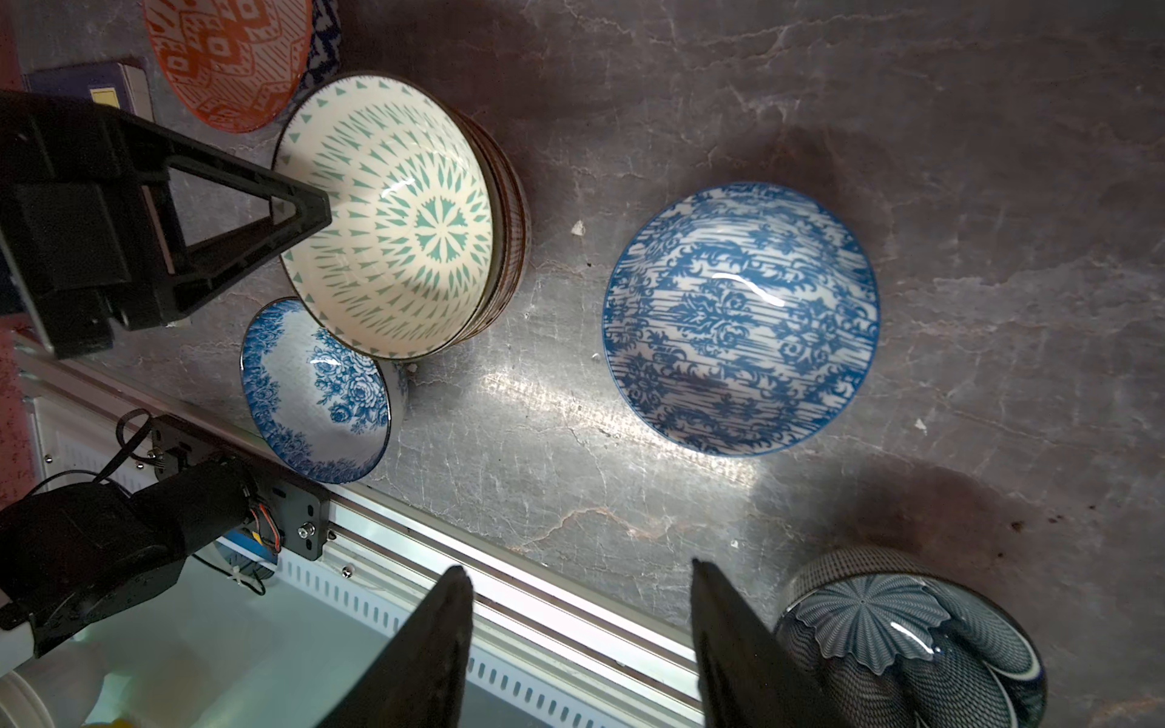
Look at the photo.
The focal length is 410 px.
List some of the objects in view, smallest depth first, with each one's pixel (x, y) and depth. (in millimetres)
1. blue floral bowl: [741, 319], 230 mm
2. white green patterned bowl: [401, 267], 235 mm
3. blue floral bowl: [892, 642], 241 mm
4. orange patterned bowl: [236, 65], 262 mm
5. blue floral bowl: [327, 409], 312 mm

